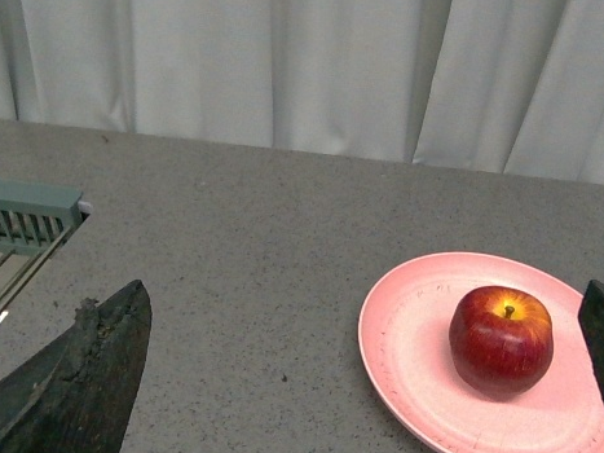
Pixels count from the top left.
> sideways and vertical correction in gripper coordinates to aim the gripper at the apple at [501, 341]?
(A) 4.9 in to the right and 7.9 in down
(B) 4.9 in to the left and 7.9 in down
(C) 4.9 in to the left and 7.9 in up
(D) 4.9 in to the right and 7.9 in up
A
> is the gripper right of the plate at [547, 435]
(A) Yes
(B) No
B
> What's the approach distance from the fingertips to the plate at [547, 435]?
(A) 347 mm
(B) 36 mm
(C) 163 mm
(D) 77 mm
C
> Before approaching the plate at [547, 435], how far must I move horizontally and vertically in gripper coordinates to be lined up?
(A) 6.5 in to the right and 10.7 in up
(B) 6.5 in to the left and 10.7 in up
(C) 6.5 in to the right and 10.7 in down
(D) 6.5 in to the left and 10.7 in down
C
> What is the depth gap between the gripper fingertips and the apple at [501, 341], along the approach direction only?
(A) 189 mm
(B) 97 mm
A
